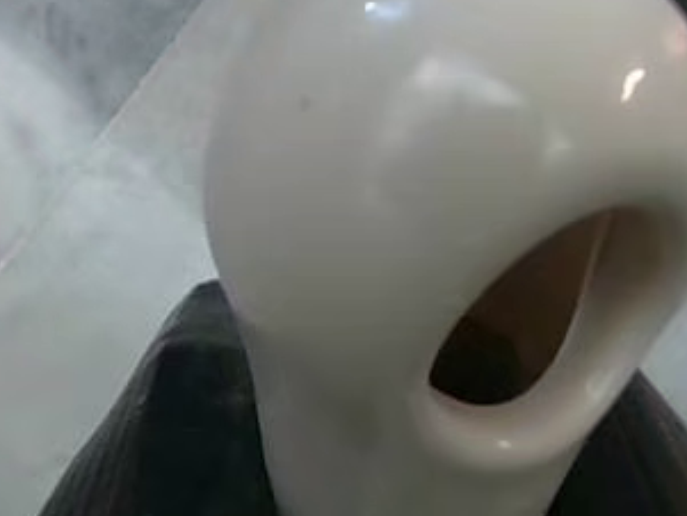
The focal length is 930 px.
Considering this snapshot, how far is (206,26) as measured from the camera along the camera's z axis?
650 millimetres

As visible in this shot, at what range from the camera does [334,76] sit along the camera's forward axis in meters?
0.067

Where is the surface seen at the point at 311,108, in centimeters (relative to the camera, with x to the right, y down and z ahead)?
(-0.2, -1.1, 6.7)

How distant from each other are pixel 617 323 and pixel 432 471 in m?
0.015

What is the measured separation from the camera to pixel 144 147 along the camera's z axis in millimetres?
634

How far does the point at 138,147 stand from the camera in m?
0.633

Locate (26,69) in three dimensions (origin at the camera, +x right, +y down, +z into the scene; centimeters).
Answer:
(-21.5, -12.8, 62.3)

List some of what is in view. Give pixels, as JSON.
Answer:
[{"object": "cream plastic handle", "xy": [464, 236]}]

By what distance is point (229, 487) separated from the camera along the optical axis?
60mm

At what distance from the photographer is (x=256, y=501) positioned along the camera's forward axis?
2.38 inches

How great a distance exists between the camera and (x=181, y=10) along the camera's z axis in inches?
25.45

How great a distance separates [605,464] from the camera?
6.5cm
